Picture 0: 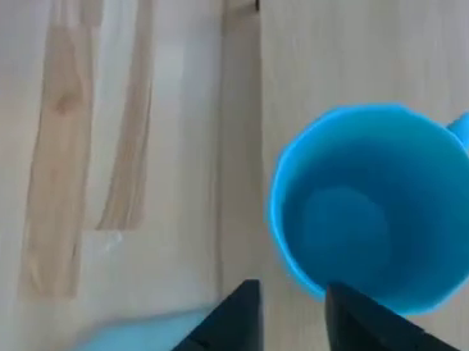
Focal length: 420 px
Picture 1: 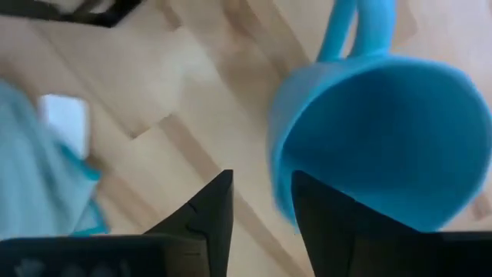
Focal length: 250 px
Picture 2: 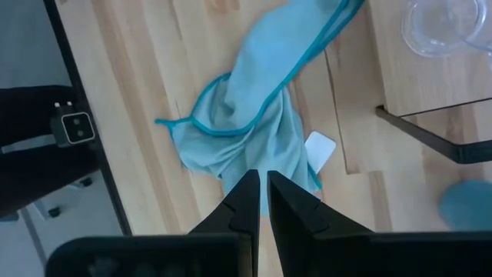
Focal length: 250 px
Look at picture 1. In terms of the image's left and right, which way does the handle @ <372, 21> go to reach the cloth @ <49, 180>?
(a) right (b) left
(b)
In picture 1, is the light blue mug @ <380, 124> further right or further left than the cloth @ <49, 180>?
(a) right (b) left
(a)
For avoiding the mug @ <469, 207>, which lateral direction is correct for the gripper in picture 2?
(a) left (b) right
(a)
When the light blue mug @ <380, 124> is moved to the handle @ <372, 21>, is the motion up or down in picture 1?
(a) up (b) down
(a)
